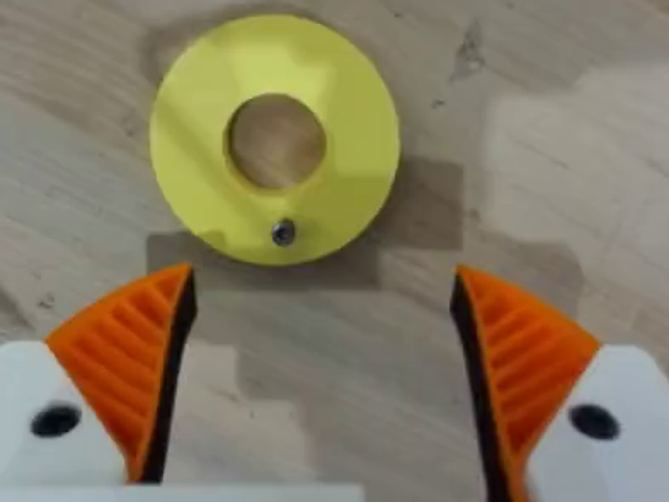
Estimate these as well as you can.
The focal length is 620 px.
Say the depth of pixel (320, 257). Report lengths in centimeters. It's 24.9cm away.
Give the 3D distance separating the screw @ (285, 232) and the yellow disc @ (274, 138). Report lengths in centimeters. Best guess: 3.6cm.
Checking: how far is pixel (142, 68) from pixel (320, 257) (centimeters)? Roughly 9.8cm.
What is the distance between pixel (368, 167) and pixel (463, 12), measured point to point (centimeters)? 6.5cm
